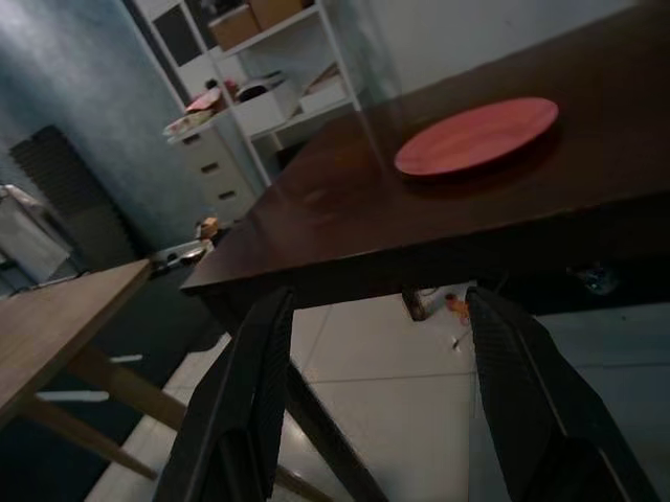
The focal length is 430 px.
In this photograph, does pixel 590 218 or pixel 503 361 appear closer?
pixel 503 361

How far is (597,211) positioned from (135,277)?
65.7 centimetres

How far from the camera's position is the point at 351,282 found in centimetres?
47.2

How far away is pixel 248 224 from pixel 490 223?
0.430 m

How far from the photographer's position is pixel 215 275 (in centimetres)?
57.6

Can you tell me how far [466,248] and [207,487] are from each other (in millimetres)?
370

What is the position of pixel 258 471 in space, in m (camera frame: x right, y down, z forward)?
(-0.012, 0.039, 0.072)

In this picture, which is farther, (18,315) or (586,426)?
(18,315)

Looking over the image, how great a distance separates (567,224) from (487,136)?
0.265 metres

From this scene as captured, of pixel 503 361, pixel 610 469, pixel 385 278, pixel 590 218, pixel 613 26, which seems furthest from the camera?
pixel 613 26

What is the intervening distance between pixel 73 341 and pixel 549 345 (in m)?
0.666

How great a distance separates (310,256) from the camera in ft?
1.645

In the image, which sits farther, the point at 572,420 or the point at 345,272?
the point at 345,272

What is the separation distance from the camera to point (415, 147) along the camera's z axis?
64.6 cm

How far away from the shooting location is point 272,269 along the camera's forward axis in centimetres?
51.8

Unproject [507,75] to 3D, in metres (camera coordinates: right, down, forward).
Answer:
(0.334, -0.319, 0.808)

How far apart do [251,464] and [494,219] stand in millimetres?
369

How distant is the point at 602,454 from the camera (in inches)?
2.44

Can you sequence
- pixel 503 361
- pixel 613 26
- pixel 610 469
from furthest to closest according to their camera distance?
pixel 613 26 → pixel 503 361 → pixel 610 469

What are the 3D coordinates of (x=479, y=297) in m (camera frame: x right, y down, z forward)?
(0.036, 0.013, 0.103)

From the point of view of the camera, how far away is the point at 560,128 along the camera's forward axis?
508 mm

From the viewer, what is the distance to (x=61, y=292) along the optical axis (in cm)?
79.5

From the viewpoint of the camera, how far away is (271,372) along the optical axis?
83 millimetres
